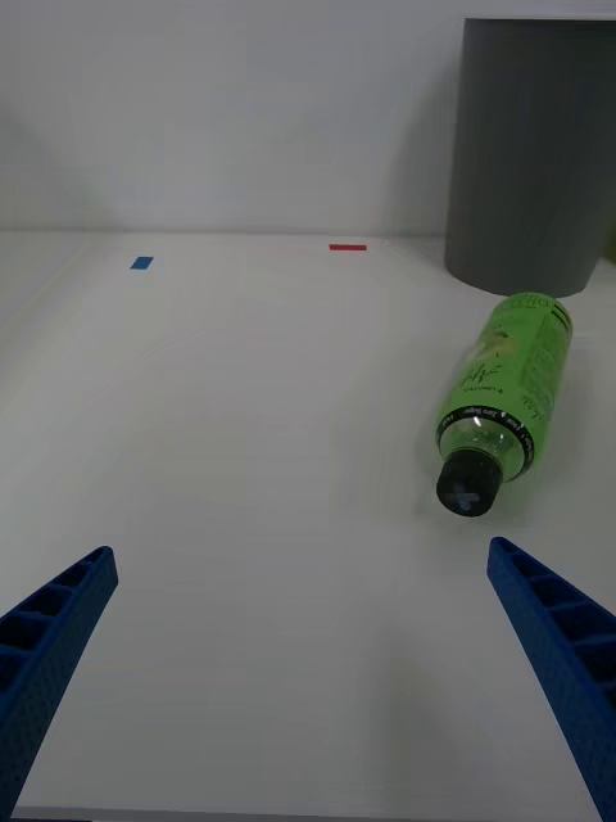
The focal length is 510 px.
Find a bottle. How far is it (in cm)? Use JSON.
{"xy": [508, 379], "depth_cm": 29.2}
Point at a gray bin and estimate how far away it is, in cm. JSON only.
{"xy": [531, 156], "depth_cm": 43.4}
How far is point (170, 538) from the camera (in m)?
0.277
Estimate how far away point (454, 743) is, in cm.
19.9
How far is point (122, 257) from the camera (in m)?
0.599
